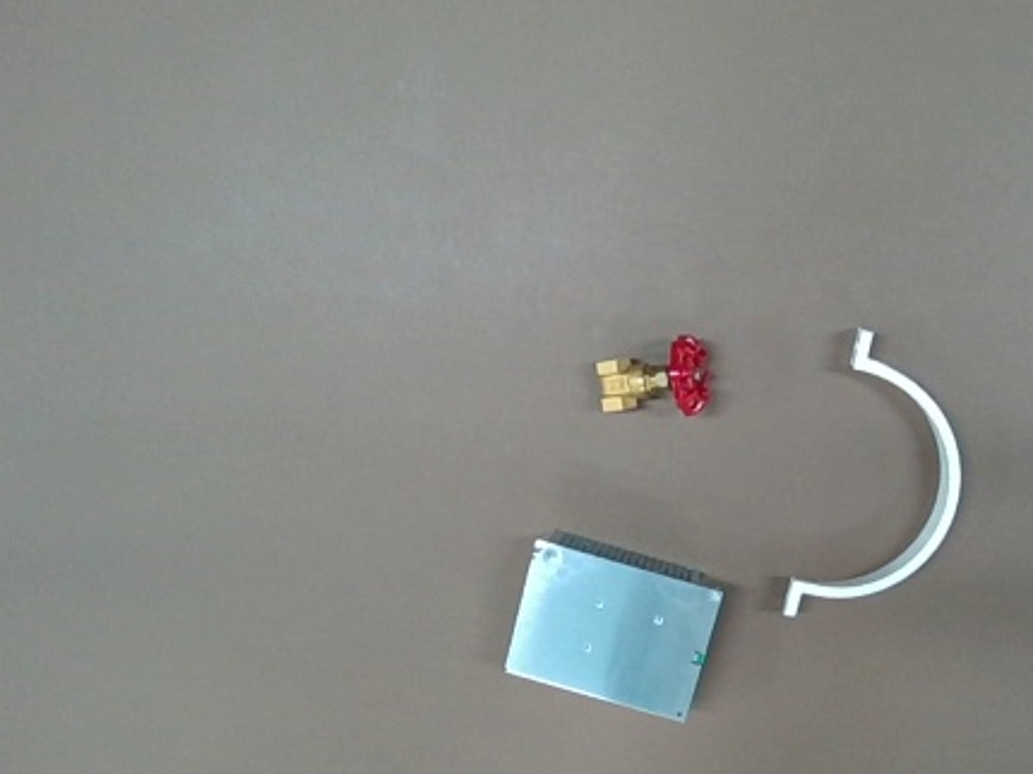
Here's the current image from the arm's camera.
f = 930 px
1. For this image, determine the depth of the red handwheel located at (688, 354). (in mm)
591 mm
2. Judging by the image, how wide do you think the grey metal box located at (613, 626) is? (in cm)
13.0 cm
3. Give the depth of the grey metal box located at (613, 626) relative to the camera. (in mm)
630 mm
